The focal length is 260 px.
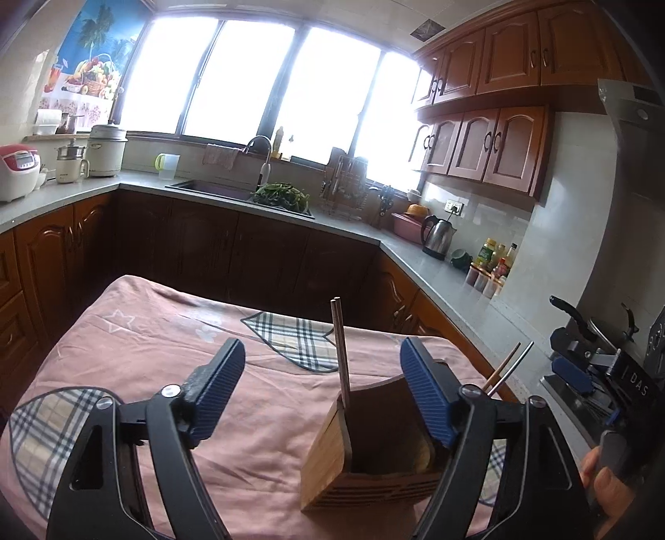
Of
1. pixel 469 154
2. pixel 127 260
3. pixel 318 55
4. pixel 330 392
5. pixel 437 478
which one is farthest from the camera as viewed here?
pixel 318 55

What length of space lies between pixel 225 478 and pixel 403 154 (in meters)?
2.05

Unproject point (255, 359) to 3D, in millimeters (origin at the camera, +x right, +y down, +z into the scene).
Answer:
(-100, 135, 374)

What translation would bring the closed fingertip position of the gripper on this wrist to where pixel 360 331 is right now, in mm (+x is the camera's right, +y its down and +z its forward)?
(86, 90, 402)

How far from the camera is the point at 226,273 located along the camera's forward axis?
1.26m

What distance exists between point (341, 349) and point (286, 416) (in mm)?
192

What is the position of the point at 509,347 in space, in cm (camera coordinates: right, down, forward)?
(52.4, 20.6, 54.6)

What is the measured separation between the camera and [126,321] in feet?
1.08

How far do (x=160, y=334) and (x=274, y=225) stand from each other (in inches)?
35.88

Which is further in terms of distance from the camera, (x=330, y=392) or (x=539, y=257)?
(x=539, y=257)

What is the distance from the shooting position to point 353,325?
1.34 m

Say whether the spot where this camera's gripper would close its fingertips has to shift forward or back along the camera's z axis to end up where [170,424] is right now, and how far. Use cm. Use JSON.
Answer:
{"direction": "back", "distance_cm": 7.5}

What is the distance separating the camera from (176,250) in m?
1.17

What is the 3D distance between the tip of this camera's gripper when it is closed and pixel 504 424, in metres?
0.10

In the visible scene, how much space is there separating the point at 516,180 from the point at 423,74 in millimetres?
1193

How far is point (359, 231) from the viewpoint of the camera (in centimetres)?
134.5

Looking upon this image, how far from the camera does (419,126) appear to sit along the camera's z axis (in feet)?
5.08

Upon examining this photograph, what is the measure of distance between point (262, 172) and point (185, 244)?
645mm

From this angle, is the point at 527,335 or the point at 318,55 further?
the point at 318,55

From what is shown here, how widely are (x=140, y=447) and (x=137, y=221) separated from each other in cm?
125.0

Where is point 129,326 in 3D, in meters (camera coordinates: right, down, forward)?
(-0.308, 0.087, 0.325)

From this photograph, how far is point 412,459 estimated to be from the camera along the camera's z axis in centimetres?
15.8

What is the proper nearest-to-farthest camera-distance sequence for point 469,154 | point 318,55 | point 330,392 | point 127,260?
point 330,392 → point 469,154 → point 127,260 → point 318,55

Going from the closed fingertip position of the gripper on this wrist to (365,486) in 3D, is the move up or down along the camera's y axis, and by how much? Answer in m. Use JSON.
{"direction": "down", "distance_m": 0.131}

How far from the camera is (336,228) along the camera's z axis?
4.075ft

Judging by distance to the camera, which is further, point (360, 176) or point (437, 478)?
point (360, 176)

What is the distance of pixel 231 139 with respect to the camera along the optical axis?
1644 millimetres
